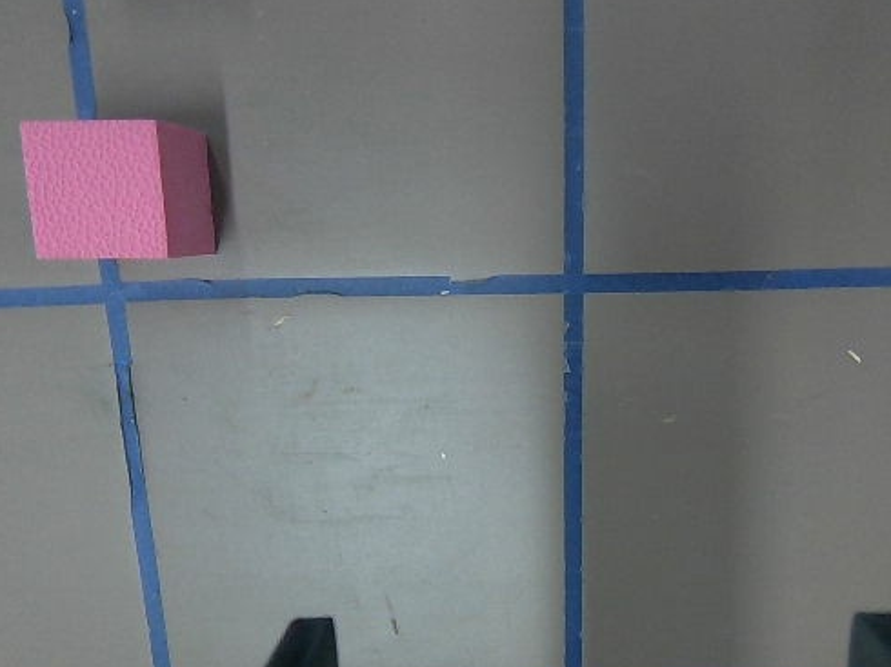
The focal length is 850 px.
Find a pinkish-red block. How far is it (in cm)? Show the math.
Position in the image: (119, 188)
Endpoints: (116, 120), (119, 256)
Apparent size = √((119 − 116)² + (256 − 120)²) = 136 px
True size ≈ 5.8 cm
Distance = focal length × true size ÷ apparent size = 850 × 5.8 ÷ 136 = 36.2 cm
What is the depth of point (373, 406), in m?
0.456
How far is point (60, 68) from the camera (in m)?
0.414
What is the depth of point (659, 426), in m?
0.457
